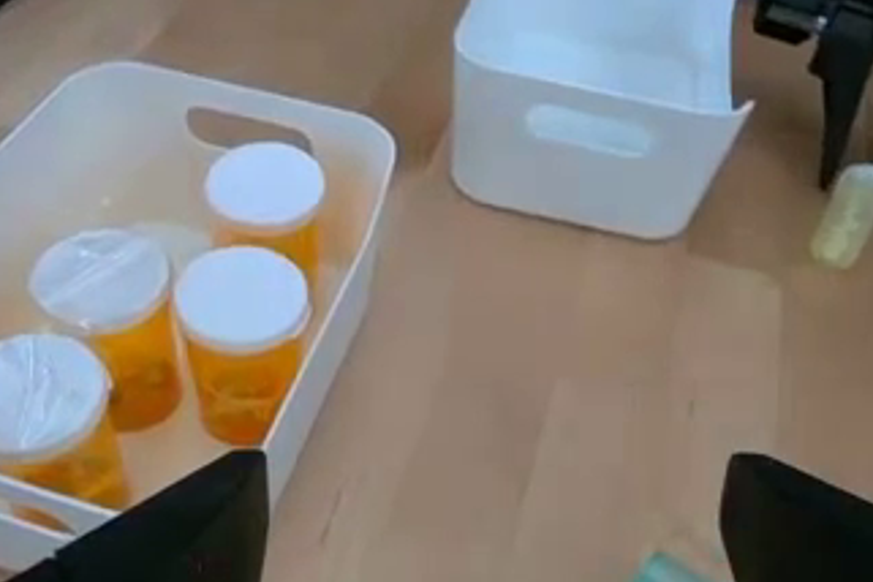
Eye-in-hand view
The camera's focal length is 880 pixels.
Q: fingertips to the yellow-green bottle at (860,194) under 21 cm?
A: nope
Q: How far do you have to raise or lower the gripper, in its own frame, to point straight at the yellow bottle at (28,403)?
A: 4.9 cm down
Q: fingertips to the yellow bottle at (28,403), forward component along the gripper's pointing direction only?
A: approx. 14.7 cm
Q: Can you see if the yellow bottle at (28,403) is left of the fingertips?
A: yep
